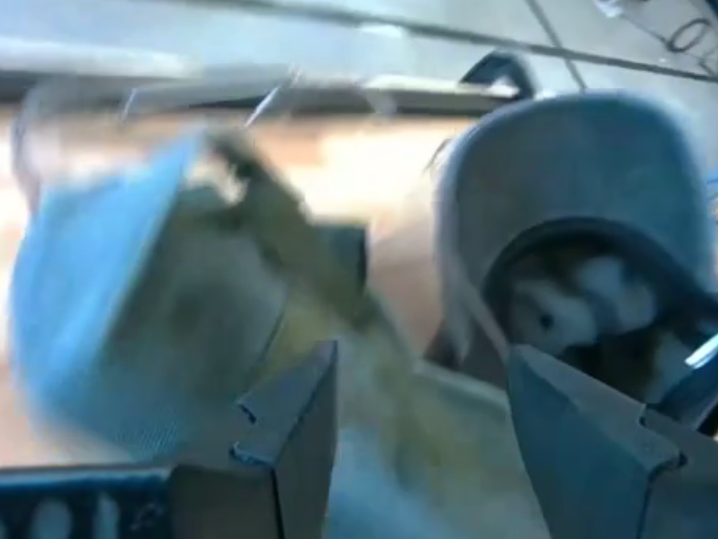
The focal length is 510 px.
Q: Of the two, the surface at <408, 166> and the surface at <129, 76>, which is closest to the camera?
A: surface at <129, 76>
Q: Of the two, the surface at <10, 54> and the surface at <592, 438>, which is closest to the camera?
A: surface at <592, 438>
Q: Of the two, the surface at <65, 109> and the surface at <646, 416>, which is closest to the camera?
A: surface at <646, 416>
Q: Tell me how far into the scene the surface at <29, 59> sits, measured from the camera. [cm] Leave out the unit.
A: 29.3
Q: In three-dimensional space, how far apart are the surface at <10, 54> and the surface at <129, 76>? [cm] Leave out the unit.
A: 6.1
